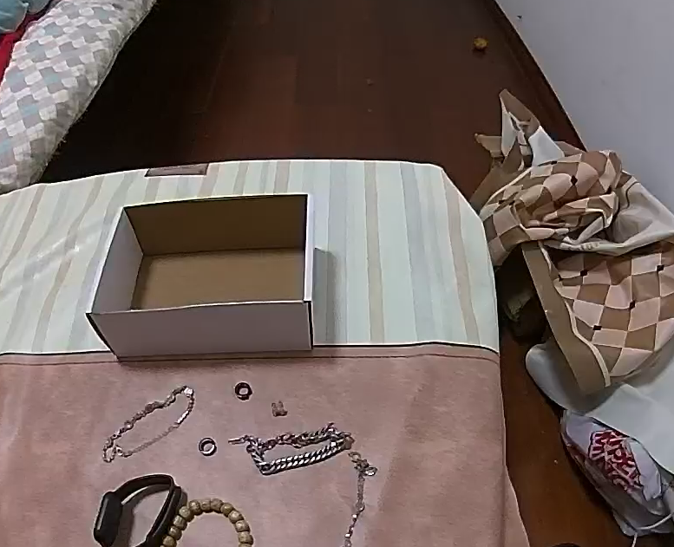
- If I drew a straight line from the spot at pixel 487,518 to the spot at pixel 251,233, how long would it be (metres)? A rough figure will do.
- Around 0.3 m.
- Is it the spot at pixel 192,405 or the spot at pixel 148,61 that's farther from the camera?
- Farther: the spot at pixel 148,61
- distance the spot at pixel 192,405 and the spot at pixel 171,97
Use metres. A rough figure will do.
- roughly 1.3 m
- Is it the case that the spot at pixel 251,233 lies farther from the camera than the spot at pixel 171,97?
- No
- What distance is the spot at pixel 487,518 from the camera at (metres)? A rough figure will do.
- Depth: 0.4 m.
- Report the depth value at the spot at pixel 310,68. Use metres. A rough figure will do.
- Roughly 1.6 m.
